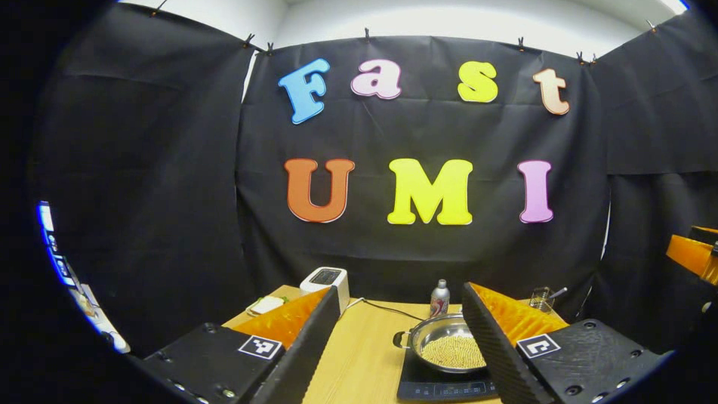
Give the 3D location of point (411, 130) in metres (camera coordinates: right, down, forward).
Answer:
(0.202, -0.326, 0.910)

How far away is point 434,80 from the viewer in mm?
870

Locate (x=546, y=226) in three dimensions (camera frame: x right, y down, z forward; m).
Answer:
(0.777, 0.134, 0.786)

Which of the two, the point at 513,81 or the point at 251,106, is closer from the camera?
the point at 513,81

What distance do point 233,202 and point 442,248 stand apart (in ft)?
3.003

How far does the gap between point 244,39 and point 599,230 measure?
2114 mm

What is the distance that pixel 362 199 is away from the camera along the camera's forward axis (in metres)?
0.966

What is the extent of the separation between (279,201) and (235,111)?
515mm

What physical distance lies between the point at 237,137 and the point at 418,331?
44.01 inches

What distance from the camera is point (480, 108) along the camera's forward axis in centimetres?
82.9

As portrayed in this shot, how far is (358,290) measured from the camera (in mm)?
989

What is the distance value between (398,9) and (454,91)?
692 mm

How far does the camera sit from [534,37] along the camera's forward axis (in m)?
0.716

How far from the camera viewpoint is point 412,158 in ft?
2.999

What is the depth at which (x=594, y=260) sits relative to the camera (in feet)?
2.332

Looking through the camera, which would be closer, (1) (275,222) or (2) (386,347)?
(2) (386,347)

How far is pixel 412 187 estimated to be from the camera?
0.919 meters

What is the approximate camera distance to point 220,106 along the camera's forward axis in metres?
0.858

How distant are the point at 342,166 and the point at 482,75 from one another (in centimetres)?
76.5

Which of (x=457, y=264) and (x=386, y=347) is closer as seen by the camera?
(x=386, y=347)

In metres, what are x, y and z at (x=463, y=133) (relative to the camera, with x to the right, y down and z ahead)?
(0.411, -0.311, 0.857)
